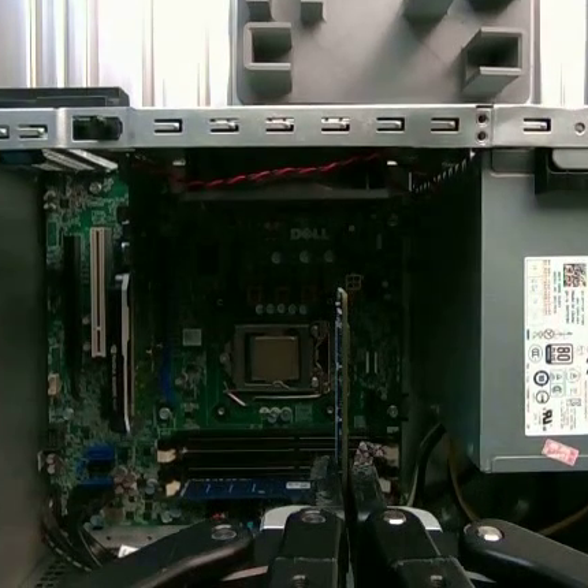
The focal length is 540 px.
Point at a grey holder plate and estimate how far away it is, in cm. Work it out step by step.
Location: (330, 30)
Edges: (234, 18), (531, 18)
Size in the image = 531 − 234 = 297 px
Real size ≈ 21.0 cm
Depth = focal length × real size ÷ size in the image = 540 × 21.0 ÷ 297 = 38.2 cm
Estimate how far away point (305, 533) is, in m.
0.112
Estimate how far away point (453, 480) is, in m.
0.350
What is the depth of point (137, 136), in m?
0.213
